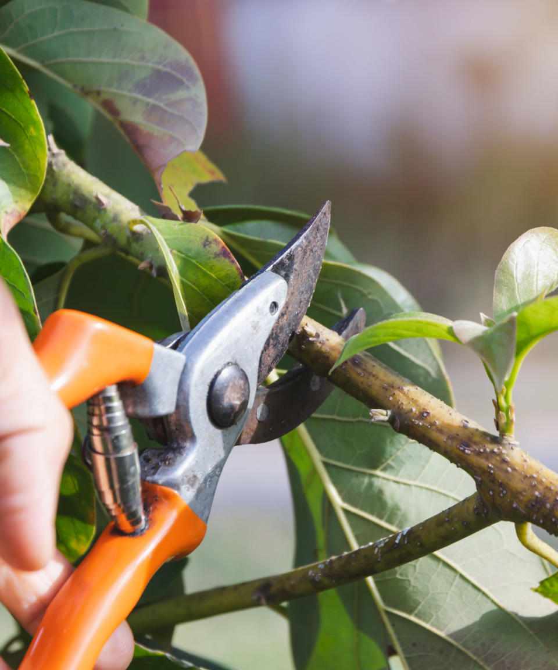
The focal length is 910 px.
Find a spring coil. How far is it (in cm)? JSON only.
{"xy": [114, 459], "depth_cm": 21.7}
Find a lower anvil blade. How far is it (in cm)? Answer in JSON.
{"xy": [293, 395], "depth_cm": 27.2}
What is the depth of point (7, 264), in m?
0.246
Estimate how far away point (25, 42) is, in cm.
33.1
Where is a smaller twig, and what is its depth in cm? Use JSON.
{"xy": [321, 571], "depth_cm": 26.1}
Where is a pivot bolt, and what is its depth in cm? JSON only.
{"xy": [228, 396], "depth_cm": 24.1}
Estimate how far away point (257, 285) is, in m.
0.252
